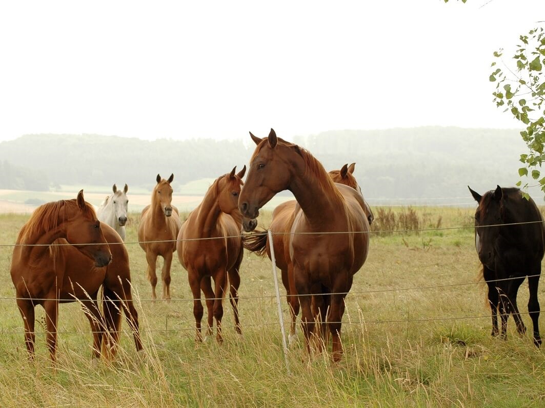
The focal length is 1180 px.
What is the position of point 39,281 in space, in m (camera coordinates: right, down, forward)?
(-2.10, 0.70, 10.66)

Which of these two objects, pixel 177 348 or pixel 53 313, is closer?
pixel 53 313

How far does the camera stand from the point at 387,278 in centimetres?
2323

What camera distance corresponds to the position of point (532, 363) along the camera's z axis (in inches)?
409

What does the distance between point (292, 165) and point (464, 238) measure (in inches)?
899

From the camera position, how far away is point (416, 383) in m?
9.62

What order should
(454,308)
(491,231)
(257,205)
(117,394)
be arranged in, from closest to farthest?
(117,394)
(257,205)
(491,231)
(454,308)

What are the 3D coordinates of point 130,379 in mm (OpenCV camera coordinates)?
(-1033, 1280, 8637)

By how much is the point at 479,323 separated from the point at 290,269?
281 cm

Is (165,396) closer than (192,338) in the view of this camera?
Yes

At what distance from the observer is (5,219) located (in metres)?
43.7

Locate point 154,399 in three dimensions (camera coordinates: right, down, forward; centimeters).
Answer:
(-81, 135, 814)

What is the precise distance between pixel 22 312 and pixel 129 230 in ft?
84.2

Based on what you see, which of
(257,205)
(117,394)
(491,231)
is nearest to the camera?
(117,394)

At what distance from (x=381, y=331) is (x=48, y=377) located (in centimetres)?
455

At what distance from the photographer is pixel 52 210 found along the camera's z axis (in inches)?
432

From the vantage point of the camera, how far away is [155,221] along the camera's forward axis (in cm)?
2165

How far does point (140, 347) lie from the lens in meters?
12.4

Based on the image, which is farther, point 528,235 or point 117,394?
point 528,235

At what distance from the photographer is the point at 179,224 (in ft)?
77.9

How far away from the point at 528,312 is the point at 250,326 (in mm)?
3120

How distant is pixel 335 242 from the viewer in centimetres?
1067

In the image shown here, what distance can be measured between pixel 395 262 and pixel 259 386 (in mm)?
18190
